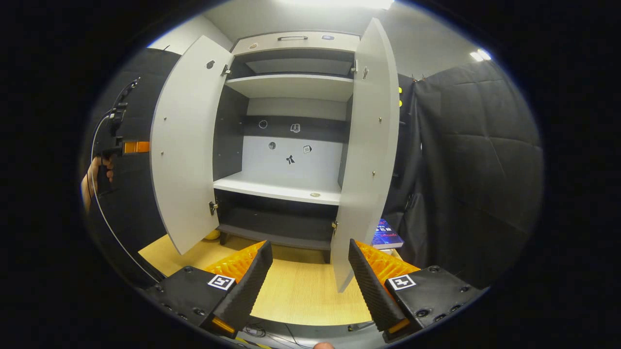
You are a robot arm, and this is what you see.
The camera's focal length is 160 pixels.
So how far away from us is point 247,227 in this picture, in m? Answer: 0.550 m
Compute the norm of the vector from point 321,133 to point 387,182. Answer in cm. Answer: 55.0 cm
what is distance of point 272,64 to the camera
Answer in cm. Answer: 52.9 cm
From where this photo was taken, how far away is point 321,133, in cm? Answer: 69.9 cm
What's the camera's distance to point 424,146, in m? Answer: 0.860 m
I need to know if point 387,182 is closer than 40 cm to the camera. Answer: Yes
